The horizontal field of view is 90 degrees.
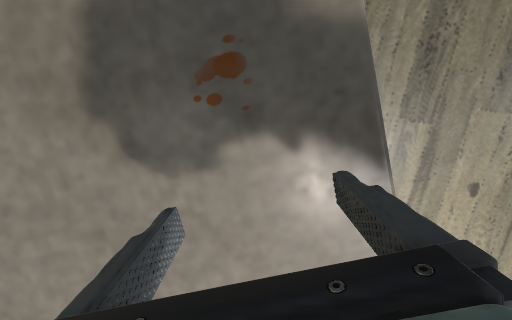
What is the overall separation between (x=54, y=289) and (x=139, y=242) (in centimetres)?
25.2

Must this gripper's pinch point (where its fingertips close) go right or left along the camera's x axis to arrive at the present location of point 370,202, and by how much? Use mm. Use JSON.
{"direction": "right", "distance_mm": 54}

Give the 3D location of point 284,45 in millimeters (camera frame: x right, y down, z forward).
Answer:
(27, -108, 244)

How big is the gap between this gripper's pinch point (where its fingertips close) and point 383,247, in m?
0.090

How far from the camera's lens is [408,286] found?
57 mm

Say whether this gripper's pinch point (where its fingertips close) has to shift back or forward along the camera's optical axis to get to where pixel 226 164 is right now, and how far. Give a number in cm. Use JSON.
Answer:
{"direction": "forward", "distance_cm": 8.2}

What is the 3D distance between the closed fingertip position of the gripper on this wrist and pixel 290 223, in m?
0.105

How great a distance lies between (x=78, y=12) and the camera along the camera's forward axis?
0.241 meters

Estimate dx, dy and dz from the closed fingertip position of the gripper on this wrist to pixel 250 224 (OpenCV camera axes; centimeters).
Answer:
(-0.6, 3.7, 9.3)

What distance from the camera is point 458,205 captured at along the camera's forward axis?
118.3 centimetres

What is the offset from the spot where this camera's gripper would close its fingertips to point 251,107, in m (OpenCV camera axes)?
(-0.005, -0.084, 0.071)

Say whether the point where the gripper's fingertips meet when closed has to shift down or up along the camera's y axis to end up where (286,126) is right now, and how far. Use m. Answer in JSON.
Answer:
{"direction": "up", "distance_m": 0.066}

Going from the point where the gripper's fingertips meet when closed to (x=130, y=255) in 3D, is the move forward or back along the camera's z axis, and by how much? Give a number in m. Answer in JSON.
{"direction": "back", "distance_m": 0.058}

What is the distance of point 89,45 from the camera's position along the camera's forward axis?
246 millimetres

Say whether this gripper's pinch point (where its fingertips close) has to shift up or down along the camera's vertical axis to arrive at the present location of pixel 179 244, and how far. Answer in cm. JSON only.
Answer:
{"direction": "down", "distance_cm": 2.4}

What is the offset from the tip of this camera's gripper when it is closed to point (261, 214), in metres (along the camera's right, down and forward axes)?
(0.005, 0.026, 0.091)

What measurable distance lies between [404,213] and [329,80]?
0.569 ft

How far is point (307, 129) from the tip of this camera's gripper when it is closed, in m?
0.110

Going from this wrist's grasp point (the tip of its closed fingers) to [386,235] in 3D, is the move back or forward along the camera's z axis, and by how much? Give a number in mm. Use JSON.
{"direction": "back", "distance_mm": 80}

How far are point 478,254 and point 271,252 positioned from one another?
225mm
